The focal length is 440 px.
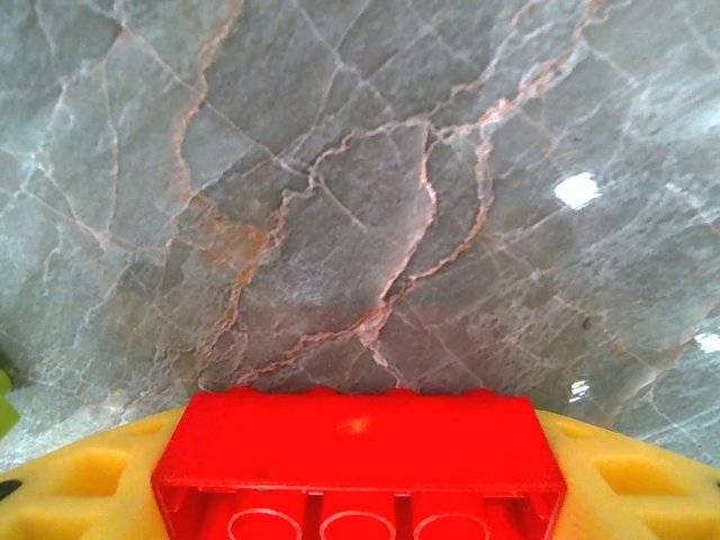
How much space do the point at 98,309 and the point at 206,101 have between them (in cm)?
4.5

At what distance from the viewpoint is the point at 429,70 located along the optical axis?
61mm

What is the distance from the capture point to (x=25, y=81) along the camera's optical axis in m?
0.064

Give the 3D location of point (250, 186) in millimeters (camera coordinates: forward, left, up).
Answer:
(70, 18, 13)

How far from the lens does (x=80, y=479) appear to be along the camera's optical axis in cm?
6.9

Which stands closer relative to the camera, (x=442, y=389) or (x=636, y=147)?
(x=636, y=147)

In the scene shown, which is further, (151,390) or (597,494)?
(151,390)

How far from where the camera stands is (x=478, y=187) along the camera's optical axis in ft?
0.225

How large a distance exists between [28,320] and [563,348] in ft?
0.333

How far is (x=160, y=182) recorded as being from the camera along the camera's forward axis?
7.0 cm

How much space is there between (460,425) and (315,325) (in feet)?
0.103

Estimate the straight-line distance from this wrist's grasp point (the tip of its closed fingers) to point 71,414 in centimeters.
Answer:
6.4

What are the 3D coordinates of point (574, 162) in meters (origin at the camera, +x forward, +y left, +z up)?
(0.066, -0.032, 0.016)

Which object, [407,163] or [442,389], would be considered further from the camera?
[442,389]

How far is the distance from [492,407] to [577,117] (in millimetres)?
51

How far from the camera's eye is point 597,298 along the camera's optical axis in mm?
77

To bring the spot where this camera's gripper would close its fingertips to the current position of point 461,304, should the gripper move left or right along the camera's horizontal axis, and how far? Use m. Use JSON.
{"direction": "right", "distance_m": 0.017}

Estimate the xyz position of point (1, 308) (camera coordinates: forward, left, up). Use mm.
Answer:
(82, 68, -8)

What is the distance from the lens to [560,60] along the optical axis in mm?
60

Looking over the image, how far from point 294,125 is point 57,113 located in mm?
36

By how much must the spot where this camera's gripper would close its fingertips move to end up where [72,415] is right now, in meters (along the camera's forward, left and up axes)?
(0.001, 0.064, 0.003)

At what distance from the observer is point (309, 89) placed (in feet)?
0.206

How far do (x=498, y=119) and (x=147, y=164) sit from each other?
0.054 meters

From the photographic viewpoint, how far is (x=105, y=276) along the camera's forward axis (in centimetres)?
7.8
